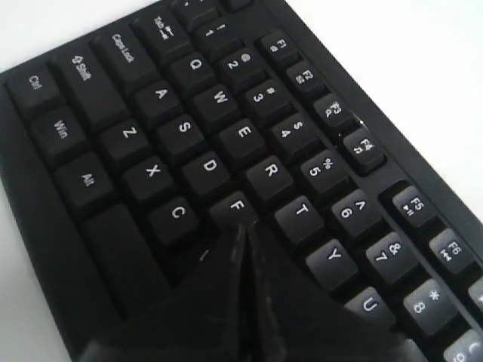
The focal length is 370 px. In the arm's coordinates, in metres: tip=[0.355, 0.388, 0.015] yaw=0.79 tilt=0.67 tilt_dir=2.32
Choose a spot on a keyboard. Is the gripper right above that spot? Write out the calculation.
Keyboard: at (195, 118)
Going straight down, the gripper lands at: (244, 271)
Gap right in the image ≈ -0.020 m
Gap up in the image ≈ 0.059 m
Image right, in the arm's axes = (cos(yaw), sin(yaw)) = (cos(0.79), sin(0.79)) = (0.704, 0.710)
Image up, in the arm's axes = (-sin(yaw), cos(yaw)) = (-0.710, 0.704)
Move = gap right × image right + gap up × image up = -0.020 × (0.704, 0.710) + 0.059 × (-0.710, 0.704) = (-0.056, 0.027) m
Goal = tip + move = (0.355, 0.388) + (-0.056, 0.027) = (0.299, 0.415) m
Distance to move = √((-0.056)² + 0.027²) = 0.062 m
Lined up (within 0.02 m)? 0.062 ≥ 0.02, so no
